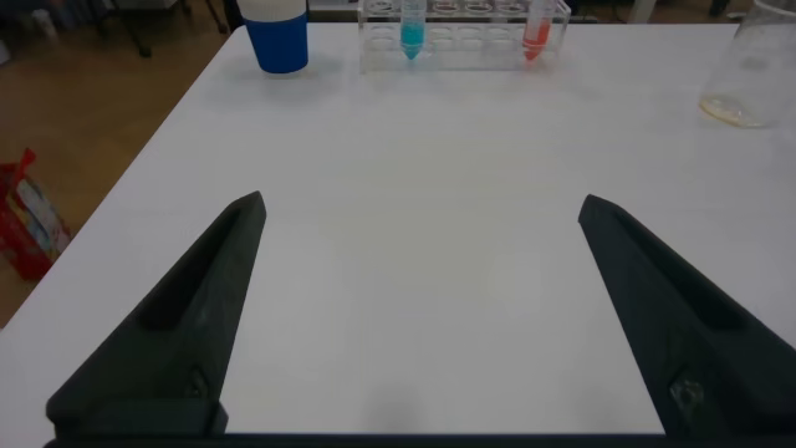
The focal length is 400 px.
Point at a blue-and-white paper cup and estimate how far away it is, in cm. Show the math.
Pixel: (275, 18)
Endpoints: (250, 37), (306, 35)
Size in pixels = sqrt((306 - 250)^2 + (37 - 35)^2) = 56 px
Physical size: about 6.1 cm
Distance = focal length * physical size / size in pixels = 400 * 6.1 / 56 = 43.6 cm
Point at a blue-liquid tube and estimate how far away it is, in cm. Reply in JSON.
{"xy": [413, 39], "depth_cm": 46.3}
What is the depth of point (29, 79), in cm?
203.2
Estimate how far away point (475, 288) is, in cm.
27.2
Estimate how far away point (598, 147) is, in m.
0.38
